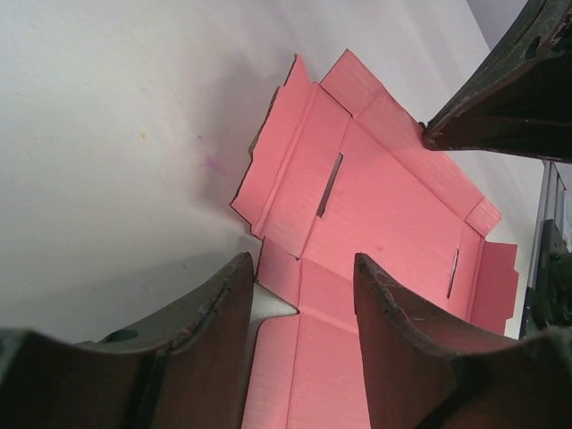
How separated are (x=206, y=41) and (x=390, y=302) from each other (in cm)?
14.4

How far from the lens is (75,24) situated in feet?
0.45

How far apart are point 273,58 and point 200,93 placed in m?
0.06

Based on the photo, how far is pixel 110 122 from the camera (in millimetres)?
135

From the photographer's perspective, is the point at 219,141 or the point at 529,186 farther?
the point at 529,186

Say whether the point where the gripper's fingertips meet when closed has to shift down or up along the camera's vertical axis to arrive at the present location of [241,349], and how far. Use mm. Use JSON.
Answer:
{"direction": "down", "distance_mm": 23}

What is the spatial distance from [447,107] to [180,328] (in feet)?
0.58

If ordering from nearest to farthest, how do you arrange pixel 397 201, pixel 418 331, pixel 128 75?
pixel 418 331 < pixel 128 75 < pixel 397 201

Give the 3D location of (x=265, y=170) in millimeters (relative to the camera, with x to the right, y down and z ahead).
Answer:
(-8, -19, 165)

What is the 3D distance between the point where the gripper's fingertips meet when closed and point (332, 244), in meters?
0.04

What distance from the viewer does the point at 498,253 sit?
26.3 cm

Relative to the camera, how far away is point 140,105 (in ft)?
0.47

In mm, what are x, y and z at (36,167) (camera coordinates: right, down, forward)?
(-73, -14, 115)

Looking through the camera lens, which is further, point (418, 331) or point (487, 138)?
point (487, 138)

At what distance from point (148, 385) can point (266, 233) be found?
0.11 metres

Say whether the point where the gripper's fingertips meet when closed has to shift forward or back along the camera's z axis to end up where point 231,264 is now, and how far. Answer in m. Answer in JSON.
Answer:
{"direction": "back", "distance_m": 0.020}

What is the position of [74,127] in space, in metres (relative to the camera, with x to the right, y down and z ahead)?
(-0.068, -0.028, 0.126)

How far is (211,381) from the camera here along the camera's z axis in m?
0.08

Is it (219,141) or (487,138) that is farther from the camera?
(487,138)

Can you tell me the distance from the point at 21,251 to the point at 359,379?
14.4cm

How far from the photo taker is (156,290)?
0.13m

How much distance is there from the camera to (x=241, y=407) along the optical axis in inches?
5.40

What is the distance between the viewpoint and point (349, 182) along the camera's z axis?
0.647 feet

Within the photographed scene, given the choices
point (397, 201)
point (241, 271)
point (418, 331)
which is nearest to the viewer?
point (418, 331)

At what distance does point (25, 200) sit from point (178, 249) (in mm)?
47

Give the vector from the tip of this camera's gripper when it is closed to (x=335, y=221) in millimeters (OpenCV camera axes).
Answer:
(18, -15, 40)

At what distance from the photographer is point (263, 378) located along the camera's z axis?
0.474 ft
